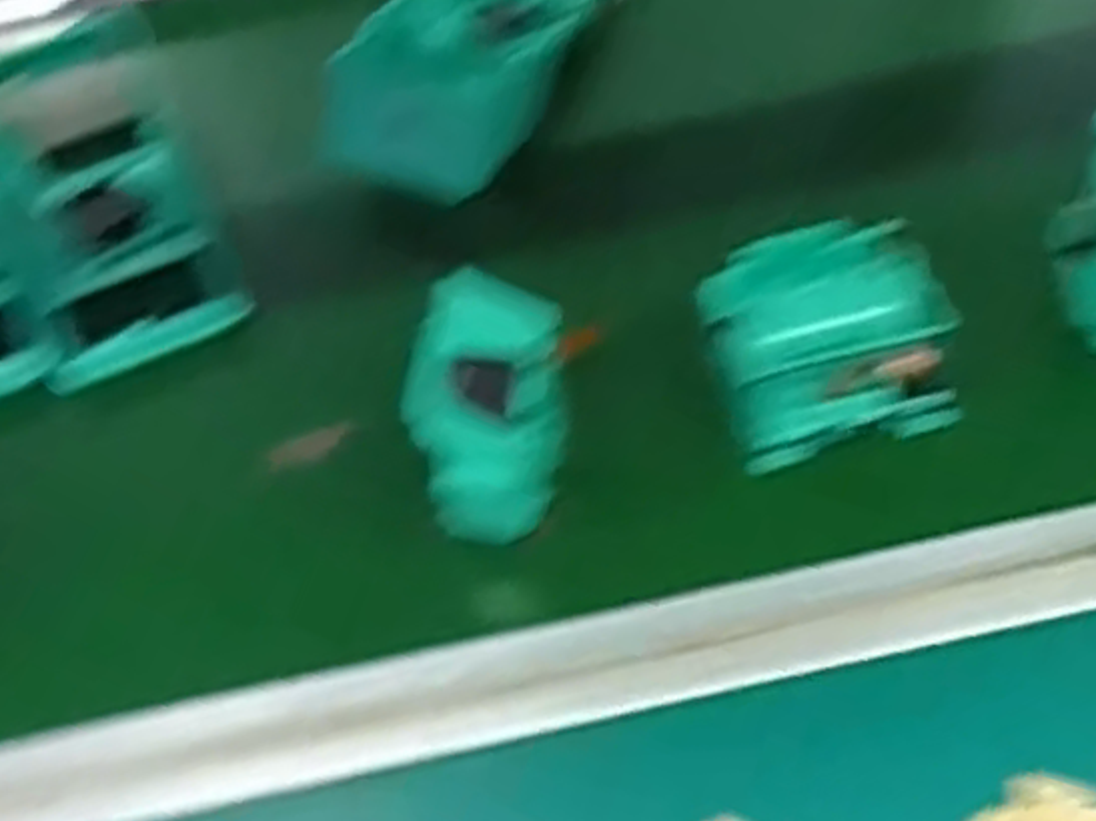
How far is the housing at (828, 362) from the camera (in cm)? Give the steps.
Edges: (714, 370), (957, 311)
Actual size ≈ 9.7 cm
Apparent size = sqrt((957 - 714)^2 + (370 - 311)^2) = 250 px
Focal length ≈ 1300 px
Distance from the camera = focal length * actual size / apparent size = 1300 * 9.7 / 250 = 50.4 cm
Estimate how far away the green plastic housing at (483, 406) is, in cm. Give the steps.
Edges: (514, 285), (456, 538)
Actual size ≈ 9.4 cm
Apparent size = sqrt((514 - 456)^2 + (538 - 285)^2) = 260 px
Distance from the camera = focal length * actual size / apparent size = 1300 * 9.4 / 260 = 47.0 cm
